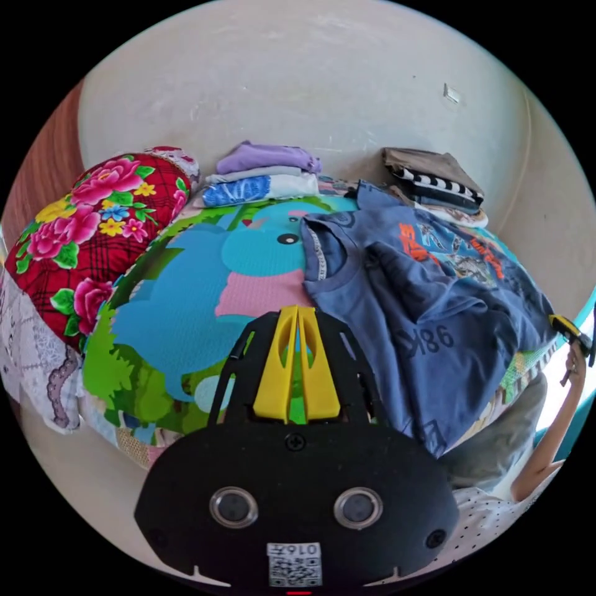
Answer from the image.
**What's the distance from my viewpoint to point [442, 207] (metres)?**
0.528 metres

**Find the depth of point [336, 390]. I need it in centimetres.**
6.8 centimetres

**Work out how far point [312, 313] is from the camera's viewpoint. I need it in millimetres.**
112 millimetres

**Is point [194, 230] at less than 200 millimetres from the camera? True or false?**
False

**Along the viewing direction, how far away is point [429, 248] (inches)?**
14.7 inches

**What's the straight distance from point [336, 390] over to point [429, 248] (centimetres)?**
47.9 centimetres

